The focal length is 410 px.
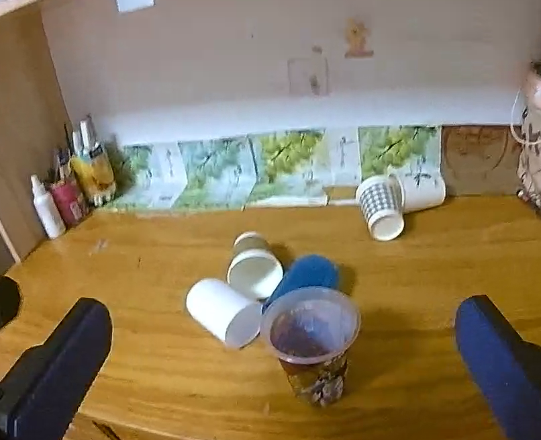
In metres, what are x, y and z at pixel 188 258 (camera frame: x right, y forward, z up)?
(-0.128, 0.639, -0.061)

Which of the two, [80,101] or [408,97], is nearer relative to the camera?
[408,97]

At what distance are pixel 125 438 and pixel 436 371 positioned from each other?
0.388 meters

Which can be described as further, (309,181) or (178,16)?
(309,181)

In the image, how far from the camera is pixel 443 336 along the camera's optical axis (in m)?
0.433

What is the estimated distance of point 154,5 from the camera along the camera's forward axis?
65.0 centimetres

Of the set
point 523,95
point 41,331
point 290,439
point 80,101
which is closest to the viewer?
point 290,439

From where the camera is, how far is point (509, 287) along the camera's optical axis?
0.467 metres

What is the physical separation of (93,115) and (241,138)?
33.4 centimetres

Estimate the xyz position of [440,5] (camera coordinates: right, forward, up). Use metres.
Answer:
(0.270, 0.553, 0.335)

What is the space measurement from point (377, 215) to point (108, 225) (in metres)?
0.500

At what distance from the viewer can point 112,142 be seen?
2.742 feet

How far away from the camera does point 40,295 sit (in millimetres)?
608

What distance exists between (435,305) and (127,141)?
670 mm

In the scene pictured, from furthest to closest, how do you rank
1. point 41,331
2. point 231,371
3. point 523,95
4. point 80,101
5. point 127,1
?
point 80,101 → point 127,1 → point 523,95 → point 41,331 → point 231,371

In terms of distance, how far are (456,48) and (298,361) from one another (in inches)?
21.57

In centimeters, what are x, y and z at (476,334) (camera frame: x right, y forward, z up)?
(5.7, 10.3, -3.3)

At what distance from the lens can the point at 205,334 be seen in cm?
50.2

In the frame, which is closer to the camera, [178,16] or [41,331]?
[41,331]

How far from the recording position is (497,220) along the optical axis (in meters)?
0.583

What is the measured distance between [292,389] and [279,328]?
7.9 cm

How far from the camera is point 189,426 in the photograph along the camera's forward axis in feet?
1.286

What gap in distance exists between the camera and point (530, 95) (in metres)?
0.543
